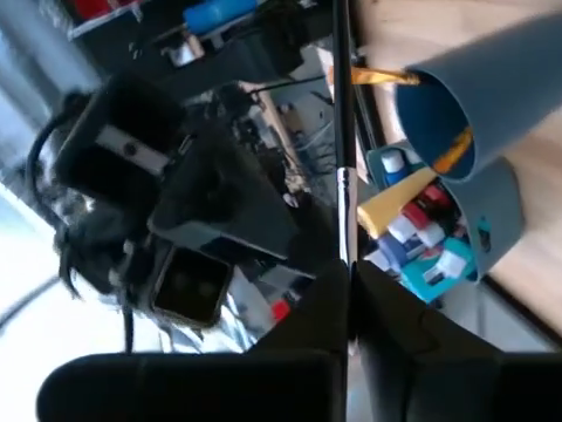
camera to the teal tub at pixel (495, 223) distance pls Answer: roughly 375 millimetres
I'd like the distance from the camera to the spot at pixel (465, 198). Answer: roughly 358 millimetres
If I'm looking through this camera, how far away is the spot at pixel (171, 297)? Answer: roughly 230 millimetres
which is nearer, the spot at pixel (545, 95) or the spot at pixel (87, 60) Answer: the spot at pixel (545, 95)
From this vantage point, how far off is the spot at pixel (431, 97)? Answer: roughly 268 millimetres
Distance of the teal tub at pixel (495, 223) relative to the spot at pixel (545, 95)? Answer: roughly 181 millimetres
